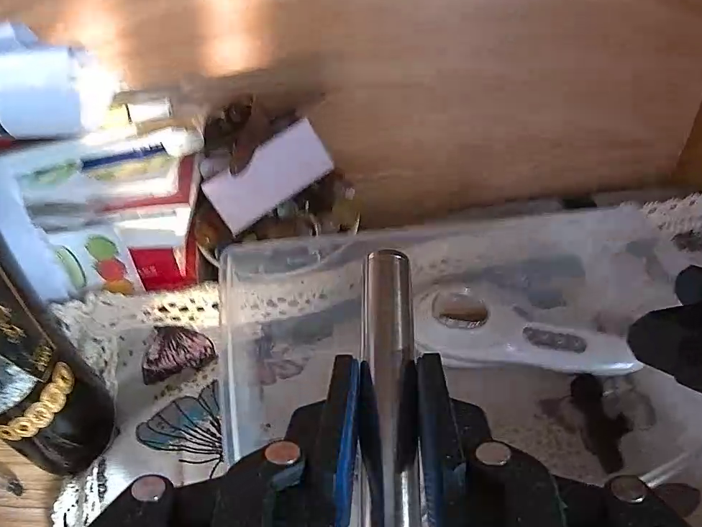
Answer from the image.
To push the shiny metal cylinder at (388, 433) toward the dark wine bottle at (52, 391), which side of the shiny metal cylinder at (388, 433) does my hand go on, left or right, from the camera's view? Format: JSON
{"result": "right"}
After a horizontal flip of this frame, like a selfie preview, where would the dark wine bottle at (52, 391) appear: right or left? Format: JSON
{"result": "right"}
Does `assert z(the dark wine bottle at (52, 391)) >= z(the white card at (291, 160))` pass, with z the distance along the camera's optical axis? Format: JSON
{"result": "no"}
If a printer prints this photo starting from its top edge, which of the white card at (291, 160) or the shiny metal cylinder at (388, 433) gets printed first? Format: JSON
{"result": "the white card"}
